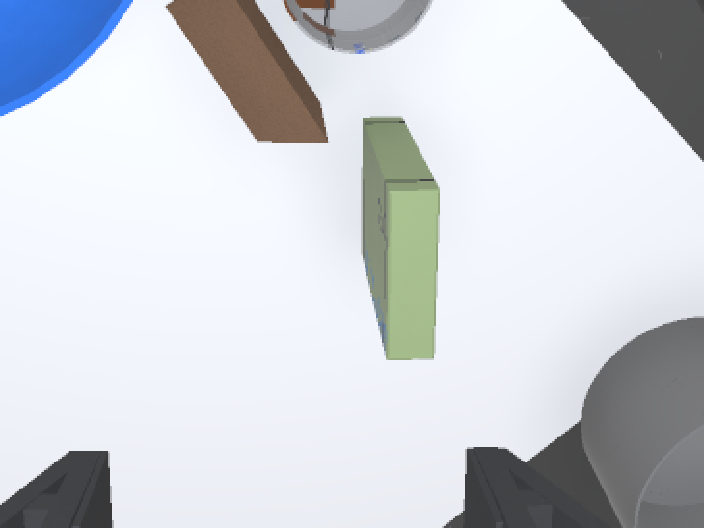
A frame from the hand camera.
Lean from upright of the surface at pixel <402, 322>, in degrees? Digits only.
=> 90
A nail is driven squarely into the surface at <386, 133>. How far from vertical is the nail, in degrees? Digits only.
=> 90
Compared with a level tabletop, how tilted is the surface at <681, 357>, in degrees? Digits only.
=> 89
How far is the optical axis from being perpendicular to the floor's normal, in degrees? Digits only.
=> 65
